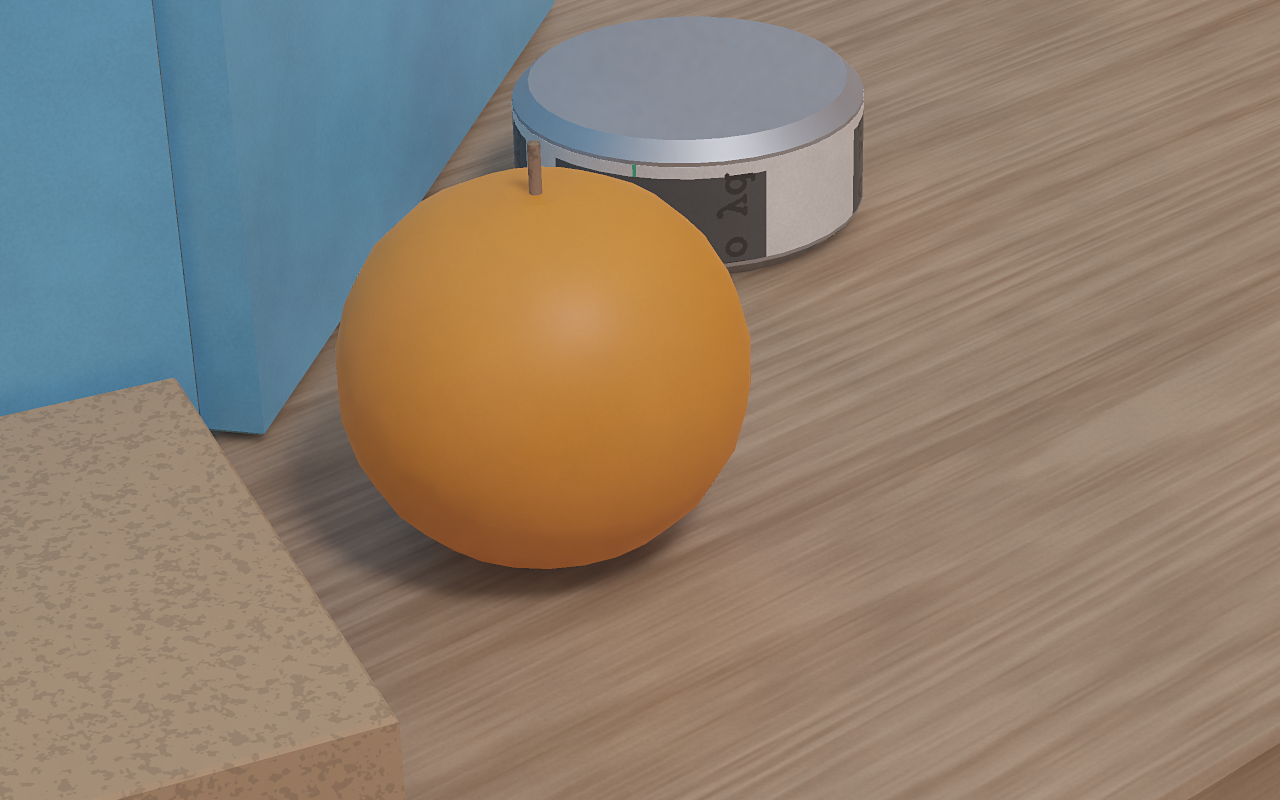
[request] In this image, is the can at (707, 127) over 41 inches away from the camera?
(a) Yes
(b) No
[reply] b
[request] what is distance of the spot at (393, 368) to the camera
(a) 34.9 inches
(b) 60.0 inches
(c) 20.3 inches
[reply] c
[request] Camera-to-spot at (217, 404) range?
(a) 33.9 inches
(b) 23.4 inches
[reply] b
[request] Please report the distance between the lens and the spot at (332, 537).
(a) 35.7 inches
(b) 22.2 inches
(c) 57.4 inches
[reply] b
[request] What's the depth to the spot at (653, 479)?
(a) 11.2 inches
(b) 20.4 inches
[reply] b
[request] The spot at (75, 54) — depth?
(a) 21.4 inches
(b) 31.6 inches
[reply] a
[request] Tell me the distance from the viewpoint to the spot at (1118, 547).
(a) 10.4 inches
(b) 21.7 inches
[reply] b
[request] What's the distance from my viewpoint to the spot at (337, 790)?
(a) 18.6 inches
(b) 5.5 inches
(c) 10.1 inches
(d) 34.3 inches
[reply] a
